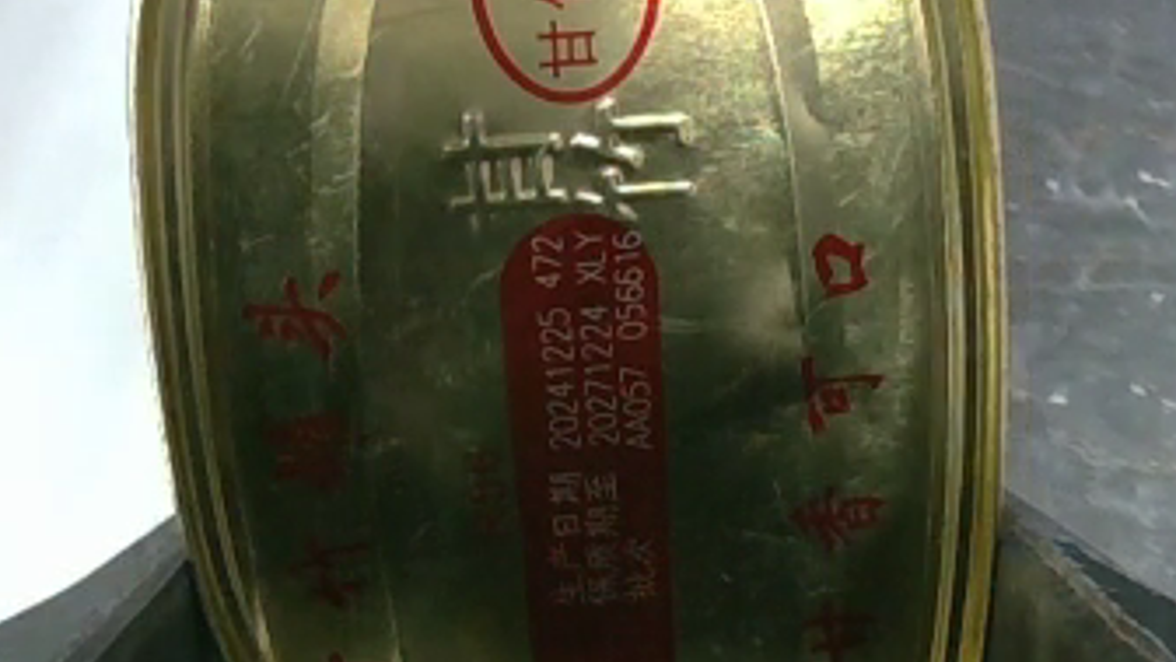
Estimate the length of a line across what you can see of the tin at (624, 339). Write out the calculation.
True size ≈ 7.0 cm
Endpoints: (160, 369), (1001, 316)
Size in the image = √((1001 - 160)² + (369 - 316)²) = 843 px
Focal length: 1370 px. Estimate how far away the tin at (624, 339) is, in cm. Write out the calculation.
Distance = focal length · true size / size in the image = 1370 · 7.0 / 843 = 11.4 cm
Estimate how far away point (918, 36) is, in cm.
11.1
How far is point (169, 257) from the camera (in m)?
0.106
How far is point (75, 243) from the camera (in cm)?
21.8
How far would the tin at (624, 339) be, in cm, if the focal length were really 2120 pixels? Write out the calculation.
Distance = focal length · true size / size in the image = 2120 · 7.0 / 843 = 17.6 cm
